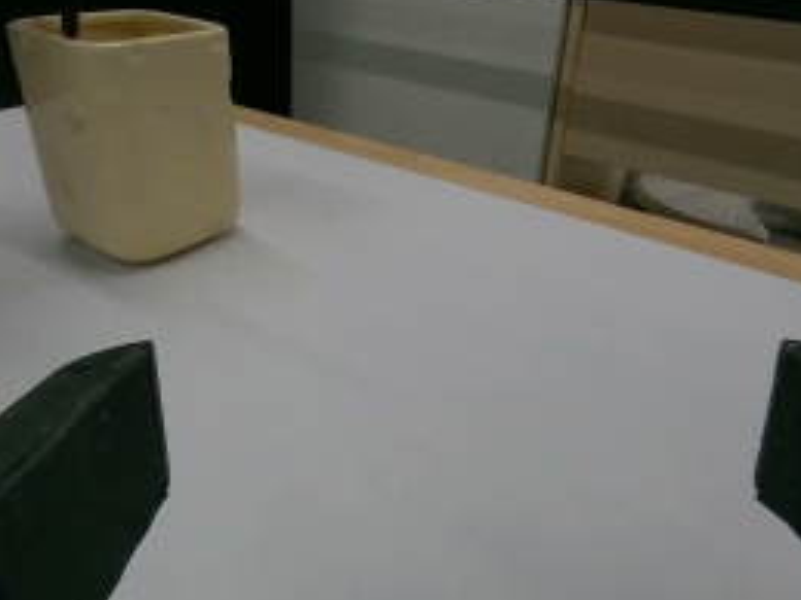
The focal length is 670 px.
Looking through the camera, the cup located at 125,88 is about 29.6 centimetres away.
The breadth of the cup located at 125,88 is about 9.7 centimetres.
